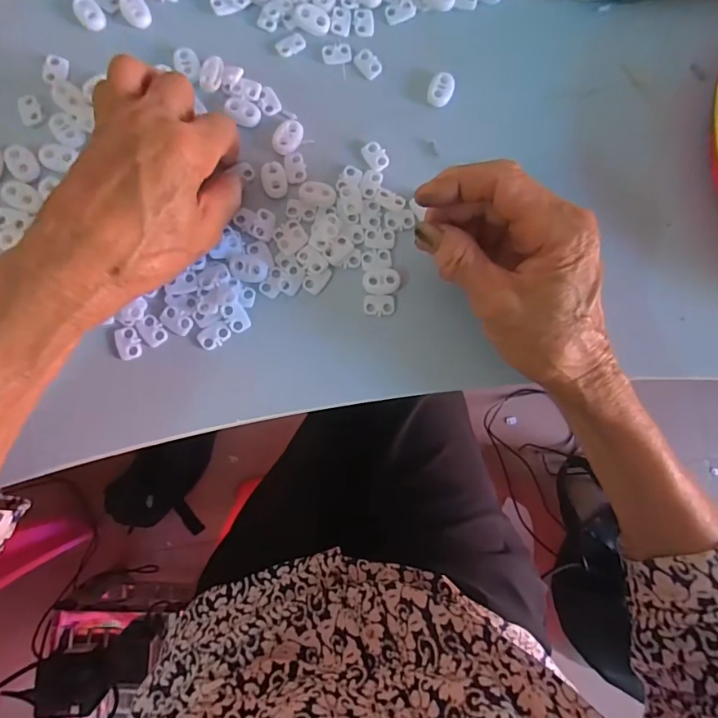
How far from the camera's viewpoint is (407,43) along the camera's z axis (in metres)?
0.301

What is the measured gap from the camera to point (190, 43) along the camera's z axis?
29.1 centimetres

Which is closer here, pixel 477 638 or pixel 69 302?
pixel 69 302

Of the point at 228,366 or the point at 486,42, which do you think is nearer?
the point at 228,366

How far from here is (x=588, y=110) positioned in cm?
30.9

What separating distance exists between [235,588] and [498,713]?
21.8 cm

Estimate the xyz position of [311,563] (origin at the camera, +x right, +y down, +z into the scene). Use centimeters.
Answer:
(-3.8, 16.4, 37.9)

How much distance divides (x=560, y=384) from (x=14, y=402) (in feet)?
0.822

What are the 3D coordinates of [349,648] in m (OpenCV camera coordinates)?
(-0.006, 0.199, 0.325)

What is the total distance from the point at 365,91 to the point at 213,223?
139mm

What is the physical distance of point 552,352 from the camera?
224 millimetres

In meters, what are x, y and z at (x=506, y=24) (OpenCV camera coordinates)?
(0.096, -0.218, 0.308)

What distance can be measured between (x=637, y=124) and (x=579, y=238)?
0.518 ft

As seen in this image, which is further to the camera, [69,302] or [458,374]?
[458,374]

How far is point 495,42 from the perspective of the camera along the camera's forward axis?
1.011 ft

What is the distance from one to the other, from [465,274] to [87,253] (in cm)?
17.0

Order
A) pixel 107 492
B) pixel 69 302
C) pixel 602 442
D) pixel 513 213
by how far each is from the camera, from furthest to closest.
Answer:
1. pixel 107 492
2. pixel 602 442
3. pixel 513 213
4. pixel 69 302

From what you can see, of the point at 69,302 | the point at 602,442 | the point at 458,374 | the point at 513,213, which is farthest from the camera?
the point at 458,374

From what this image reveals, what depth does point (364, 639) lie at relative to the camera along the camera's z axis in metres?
0.324

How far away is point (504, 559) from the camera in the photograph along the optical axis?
1.362 ft

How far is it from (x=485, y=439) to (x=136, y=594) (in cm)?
76.9

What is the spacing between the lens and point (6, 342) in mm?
193

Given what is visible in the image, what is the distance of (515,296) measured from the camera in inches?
8.83
